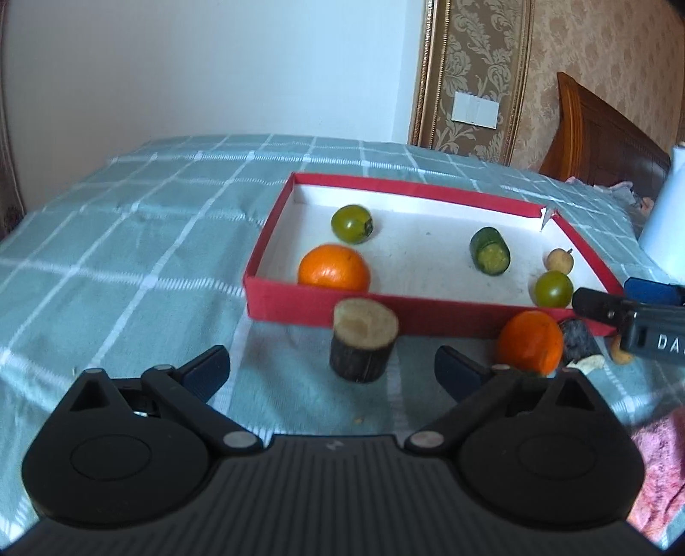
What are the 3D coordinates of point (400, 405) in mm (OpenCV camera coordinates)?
(34, 69, 150)

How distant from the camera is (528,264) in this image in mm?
271

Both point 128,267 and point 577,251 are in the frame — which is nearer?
point 128,267

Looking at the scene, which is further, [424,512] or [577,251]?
[577,251]

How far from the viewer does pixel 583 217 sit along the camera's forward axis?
424 millimetres

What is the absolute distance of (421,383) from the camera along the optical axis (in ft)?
0.533

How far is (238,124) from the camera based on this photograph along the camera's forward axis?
0.752 meters

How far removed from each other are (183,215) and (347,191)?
17.1cm

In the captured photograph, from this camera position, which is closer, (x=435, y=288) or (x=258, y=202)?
(x=435, y=288)

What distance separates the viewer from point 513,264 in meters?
0.270

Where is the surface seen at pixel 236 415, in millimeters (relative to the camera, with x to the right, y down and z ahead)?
(-47, 70, 137)

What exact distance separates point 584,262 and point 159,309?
0.383 meters

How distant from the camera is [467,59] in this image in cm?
68.0

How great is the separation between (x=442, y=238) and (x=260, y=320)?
0.189 m

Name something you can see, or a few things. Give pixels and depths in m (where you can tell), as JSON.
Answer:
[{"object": "pink cloth", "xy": [659, 478]}, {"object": "white jug", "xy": [668, 231]}, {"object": "wood stump", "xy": [363, 339], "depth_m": 0.147}, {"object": "small brown fruit", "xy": [620, 351]}, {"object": "small tan fruit", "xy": [560, 260], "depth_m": 0.248}, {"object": "red tray", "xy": [299, 297], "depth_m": 0.173}]

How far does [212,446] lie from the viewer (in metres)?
0.059

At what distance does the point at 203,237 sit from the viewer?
0.265 metres

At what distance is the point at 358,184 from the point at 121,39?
78.8 centimetres
